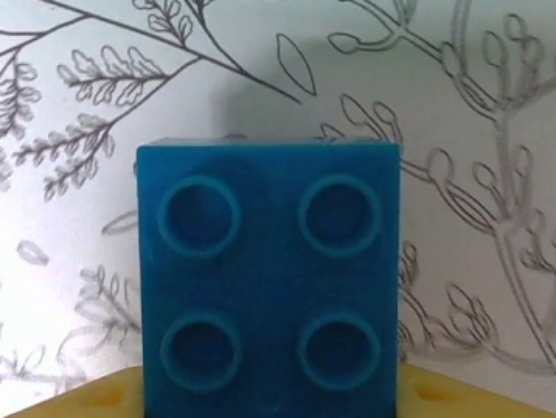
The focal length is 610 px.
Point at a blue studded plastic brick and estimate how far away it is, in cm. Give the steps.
Position in the image: (271, 241)
Endpoints: (143, 339), (395, 339)
Size in the image = 395 - 143 = 252 px
Physical size ≈ 3.0 cm
Distance from the camera = focal length * physical size / size in the image = 610 * 3.0 / 252 = 7.3 cm
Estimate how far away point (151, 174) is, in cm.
7.1
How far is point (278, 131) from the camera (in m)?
0.102
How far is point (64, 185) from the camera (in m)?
0.104
